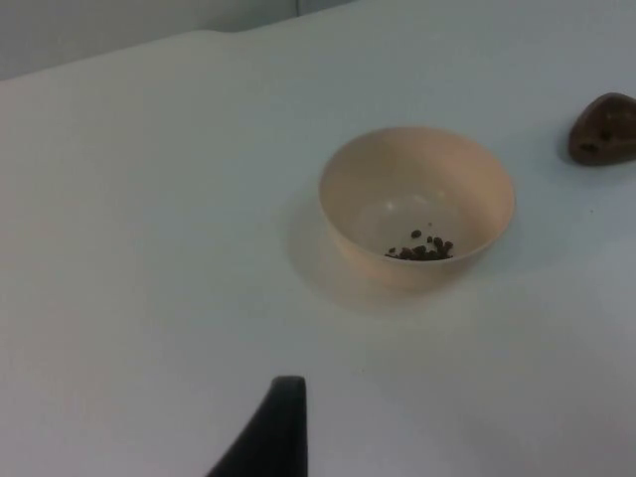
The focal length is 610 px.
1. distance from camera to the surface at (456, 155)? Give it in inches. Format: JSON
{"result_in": 19.5}
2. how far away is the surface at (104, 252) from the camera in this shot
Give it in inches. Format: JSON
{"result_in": 20.2}
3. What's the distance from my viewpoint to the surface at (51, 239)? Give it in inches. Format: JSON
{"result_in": 20.6}
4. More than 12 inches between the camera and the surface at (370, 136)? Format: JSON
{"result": true}
